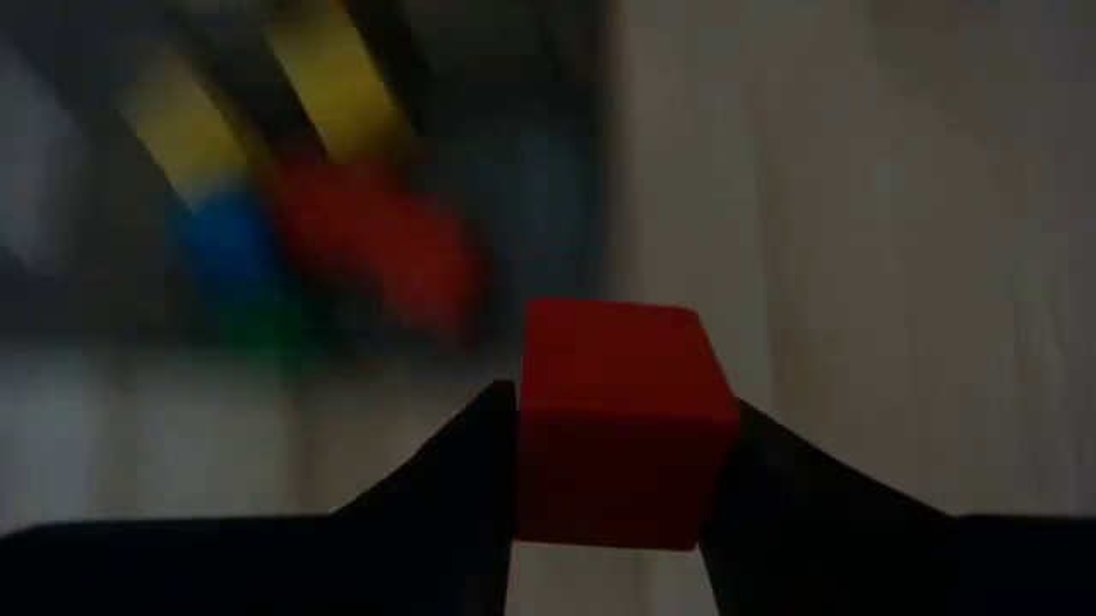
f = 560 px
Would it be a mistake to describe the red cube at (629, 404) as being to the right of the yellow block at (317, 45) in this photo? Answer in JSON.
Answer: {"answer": "no"}
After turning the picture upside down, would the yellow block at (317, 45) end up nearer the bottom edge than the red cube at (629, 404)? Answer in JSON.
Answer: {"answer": "yes"}
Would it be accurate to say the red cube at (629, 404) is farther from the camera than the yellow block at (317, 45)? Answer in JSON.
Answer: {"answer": "no"}
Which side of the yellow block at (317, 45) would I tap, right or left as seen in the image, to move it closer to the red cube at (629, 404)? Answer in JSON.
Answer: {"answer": "left"}
